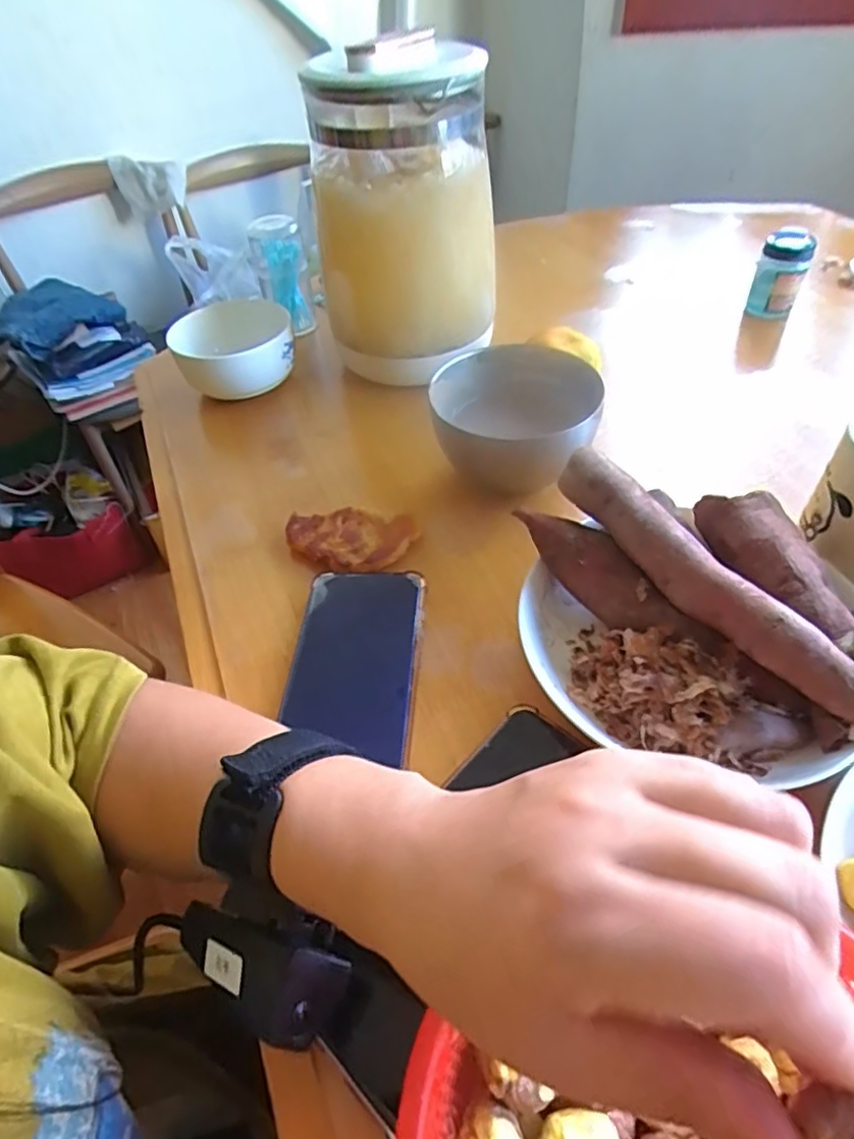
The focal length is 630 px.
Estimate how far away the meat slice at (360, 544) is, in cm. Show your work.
Edge pixels: (285, 536), (416, 541)
True span ≈ 8.7 cm
Apparent span = √((416 - 285)² + (541 - 536)²) = 131 px
Distance = focal length × true span / apparent span = 630 × 8.7 / 131 = 41.8 cm
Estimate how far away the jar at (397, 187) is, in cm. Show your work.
Edge pixels: (390, 34), (409, 387)
True span ≈ 28.3 cm
Apparent span = √((409 - 390)² + (387 - 34)²) = 354 px
Distance = focal length × true span / apparent span = 630 × 28.3 / 354 = 50.4 cm
